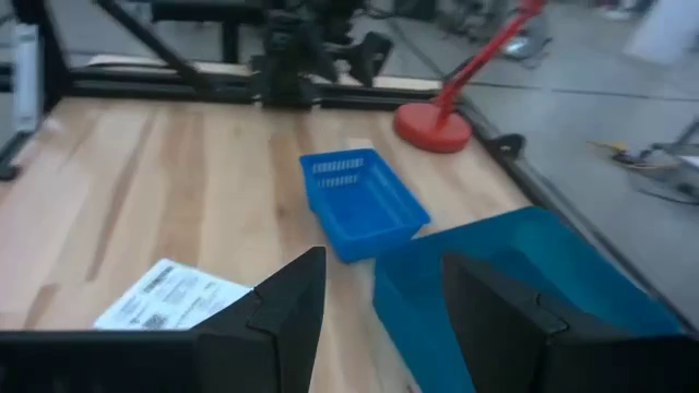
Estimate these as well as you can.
The straight-line distance between the gripper tips and the teal bin at 555,253 is 0.412 m.
To be in line with the white printed flat packet at 173,296, the fingertips should slide 0.165 m left.
Along where the gripper points, the separation between its tips and the white printed flat packet at 173,296 is 0.160 m.
